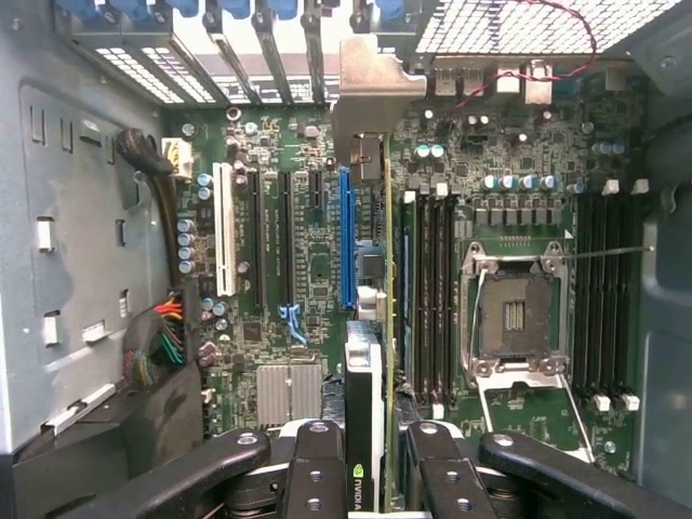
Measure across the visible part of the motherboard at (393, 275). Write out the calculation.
True size ≈ 30.8 cm
Edge pixels: (195, 277), (637, 273)
Apparent size = sqrt((637 - 195)^2 + (277 - 273)^2) = 442 px
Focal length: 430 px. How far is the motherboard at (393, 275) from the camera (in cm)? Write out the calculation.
Depth = focal length * true size / apparent size = 430 * 30.8 / 442 = 30.0 cm
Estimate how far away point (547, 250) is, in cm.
29.4
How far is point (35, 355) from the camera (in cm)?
16.2
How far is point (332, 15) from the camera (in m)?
0.174
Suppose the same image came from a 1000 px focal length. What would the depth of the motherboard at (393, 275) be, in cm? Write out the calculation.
Depth = focal length * true size / apparent size = 1000 * 30.8 / 442 = 69.7 cm
